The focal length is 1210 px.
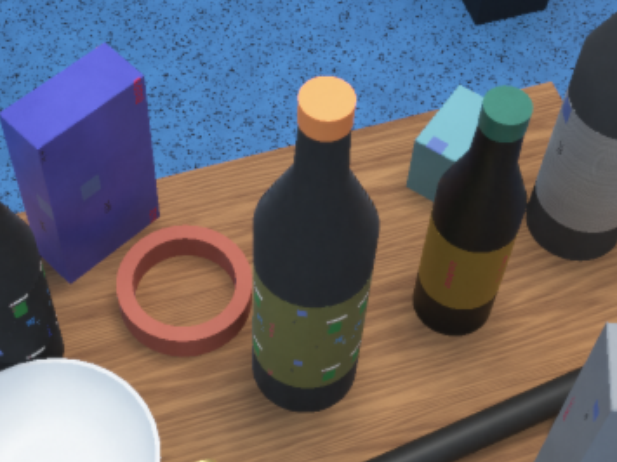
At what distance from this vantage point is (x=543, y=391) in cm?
84.9

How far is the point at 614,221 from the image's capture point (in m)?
0.900

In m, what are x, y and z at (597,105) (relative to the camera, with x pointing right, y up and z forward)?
(0.189, 0.083, 0.802)

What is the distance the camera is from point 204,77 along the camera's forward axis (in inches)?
85.54

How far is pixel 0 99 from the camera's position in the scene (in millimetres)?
2125

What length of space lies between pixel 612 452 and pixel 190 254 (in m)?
0.427

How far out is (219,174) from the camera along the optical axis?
0.972m

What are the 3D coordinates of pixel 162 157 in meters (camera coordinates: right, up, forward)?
(-0.249, 0.126, 2.071)

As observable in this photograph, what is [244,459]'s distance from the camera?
837 mm

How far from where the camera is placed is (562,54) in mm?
2237

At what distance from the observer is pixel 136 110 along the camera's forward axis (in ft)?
2.713

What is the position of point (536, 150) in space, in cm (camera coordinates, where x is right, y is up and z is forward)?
(18.6, 6.6, 99.9)

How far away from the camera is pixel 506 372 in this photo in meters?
0.884
